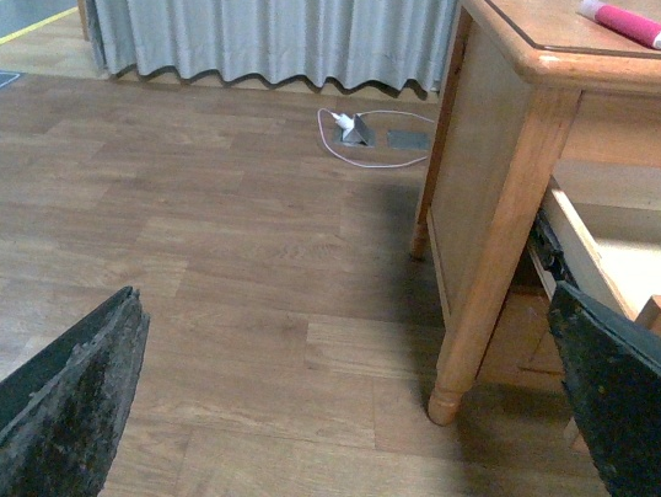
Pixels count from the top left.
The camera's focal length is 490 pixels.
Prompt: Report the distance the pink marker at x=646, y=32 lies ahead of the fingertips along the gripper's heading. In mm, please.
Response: 317mm

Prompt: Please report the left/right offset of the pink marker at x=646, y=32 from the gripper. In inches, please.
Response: right by 10.5in

